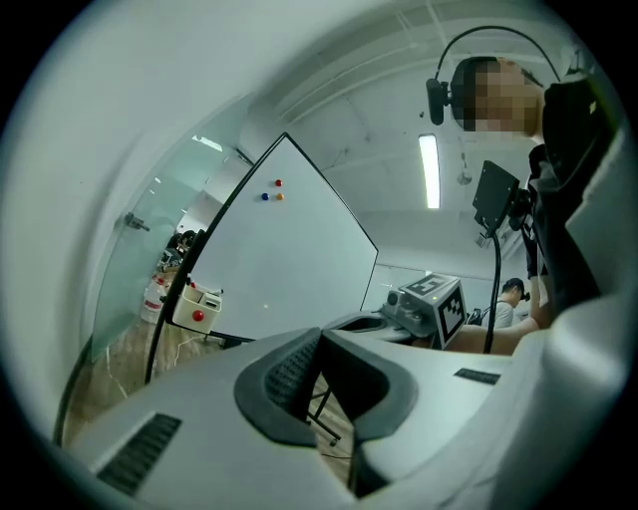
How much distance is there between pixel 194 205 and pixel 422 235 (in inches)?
207.64

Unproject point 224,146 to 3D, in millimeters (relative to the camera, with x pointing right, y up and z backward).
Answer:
(-1014, 1161, -1269)

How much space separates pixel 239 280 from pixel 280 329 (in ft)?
1.009

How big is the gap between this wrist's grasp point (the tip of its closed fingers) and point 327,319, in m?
0.849

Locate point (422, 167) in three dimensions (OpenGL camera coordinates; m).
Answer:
(1.830, 1.526, -2.139)

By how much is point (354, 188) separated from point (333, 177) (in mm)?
557

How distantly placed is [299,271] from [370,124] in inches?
99.09

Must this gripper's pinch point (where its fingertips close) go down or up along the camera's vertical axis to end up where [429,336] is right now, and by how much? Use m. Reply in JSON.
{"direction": "down", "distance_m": 0.037}

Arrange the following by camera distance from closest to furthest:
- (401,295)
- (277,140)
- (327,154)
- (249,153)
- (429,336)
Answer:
(429,336)
(401,295)
(277,140)
(249,153)
(327,154)

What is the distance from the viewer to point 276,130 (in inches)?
76.47

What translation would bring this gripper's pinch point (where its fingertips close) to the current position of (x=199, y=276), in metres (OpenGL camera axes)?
(-0.393, -0.020, -0.302)

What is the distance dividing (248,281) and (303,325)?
15.44 inches

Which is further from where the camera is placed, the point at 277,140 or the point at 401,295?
the point at 277,140

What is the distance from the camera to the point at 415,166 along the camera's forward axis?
7.174 ft

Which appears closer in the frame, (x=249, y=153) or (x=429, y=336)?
(x=429, y=336)

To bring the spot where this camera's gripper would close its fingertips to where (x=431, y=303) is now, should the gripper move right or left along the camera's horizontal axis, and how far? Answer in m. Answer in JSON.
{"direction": "right", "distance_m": 0.110}

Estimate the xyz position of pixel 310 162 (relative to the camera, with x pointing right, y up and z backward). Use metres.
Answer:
(-0.042, 0.471, -0.707)

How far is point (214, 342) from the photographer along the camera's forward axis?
158.1 cm

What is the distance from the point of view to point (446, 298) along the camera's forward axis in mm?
133

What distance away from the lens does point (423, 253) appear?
299.9cm

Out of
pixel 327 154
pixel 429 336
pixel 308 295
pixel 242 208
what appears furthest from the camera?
pixel 327 154

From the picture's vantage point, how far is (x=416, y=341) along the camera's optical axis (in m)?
0.139

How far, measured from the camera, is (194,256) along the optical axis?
1.298ft

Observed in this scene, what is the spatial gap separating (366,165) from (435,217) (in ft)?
6.758

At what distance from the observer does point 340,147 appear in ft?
8.007

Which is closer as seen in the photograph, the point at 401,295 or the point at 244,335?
the point at 401,295

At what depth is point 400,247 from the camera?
3316mm
